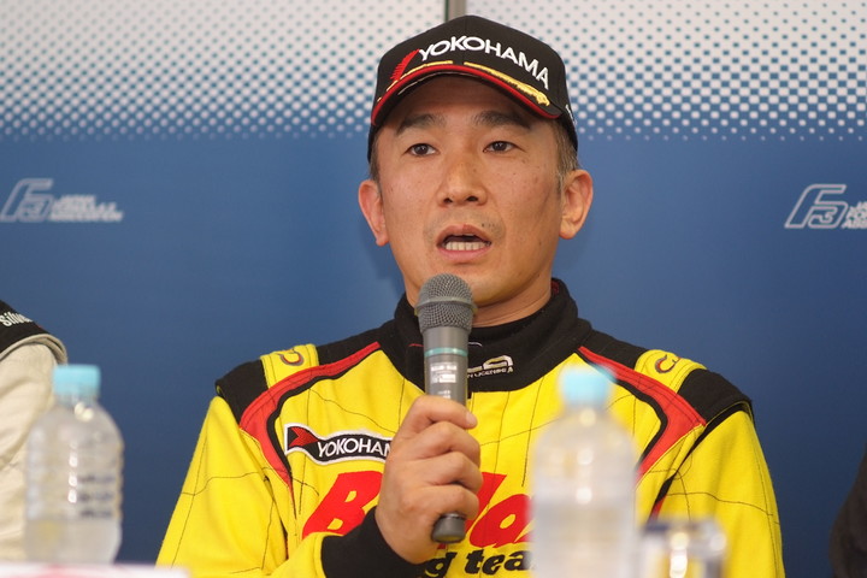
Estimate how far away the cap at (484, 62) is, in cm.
316.0
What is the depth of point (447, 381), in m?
2.930
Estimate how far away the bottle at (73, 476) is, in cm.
261.0
